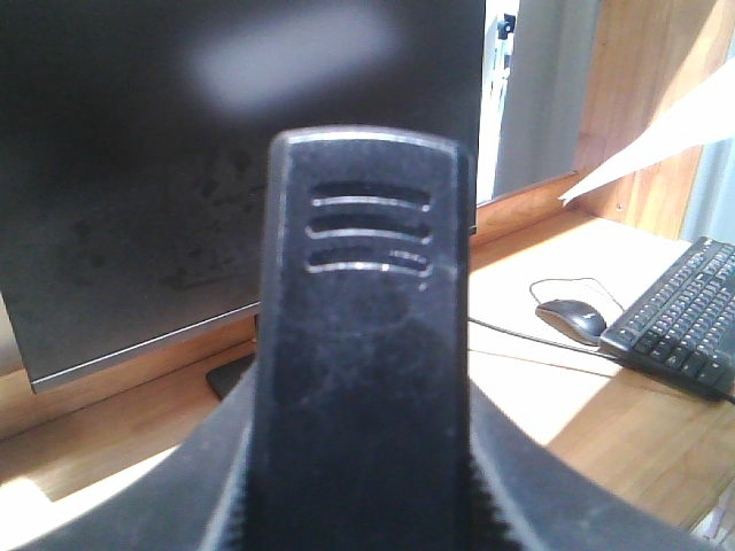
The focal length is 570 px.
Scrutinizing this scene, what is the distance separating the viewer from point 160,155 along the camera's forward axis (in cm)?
47.9

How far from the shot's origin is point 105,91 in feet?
1.441

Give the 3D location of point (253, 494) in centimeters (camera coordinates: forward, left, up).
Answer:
(7.0, 1.2, -2.9)

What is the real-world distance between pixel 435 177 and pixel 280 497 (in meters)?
0.050

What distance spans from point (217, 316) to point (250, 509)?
513 millimetres

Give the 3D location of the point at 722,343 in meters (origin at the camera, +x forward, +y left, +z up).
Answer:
(0.728, -0.472, -0.112)

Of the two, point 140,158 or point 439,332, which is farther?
point 140,158

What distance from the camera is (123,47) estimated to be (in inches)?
17.23

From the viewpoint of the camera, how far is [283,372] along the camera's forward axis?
82mm

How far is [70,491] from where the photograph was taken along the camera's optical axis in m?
0.592

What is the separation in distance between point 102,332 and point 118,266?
2.39 inches

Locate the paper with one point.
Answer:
(678, 127)

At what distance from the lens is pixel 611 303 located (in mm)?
887

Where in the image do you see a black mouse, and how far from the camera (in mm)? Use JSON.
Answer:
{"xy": [571, 318], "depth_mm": 804}

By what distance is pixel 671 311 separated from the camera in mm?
796

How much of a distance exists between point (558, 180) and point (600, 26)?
0.285 metres

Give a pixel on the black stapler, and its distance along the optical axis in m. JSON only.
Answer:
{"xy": [368, 288], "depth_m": 0.080}

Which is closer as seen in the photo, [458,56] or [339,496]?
[339,496]

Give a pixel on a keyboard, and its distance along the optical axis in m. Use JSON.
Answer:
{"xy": [680, 323], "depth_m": 0.772}

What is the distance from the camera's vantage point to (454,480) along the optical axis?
2.83 inches

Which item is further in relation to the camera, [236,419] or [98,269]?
[98,269]
